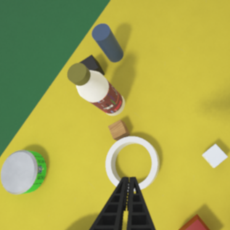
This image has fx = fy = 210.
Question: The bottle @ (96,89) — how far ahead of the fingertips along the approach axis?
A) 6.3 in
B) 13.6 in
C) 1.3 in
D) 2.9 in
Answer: A

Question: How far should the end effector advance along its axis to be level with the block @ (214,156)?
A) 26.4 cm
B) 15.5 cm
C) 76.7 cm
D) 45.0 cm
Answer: B

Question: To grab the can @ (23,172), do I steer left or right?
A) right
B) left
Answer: B

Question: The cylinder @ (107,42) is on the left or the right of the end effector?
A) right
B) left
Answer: B

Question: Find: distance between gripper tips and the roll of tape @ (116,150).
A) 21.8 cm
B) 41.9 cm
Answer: A

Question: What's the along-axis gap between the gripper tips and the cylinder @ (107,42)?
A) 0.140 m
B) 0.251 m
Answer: B

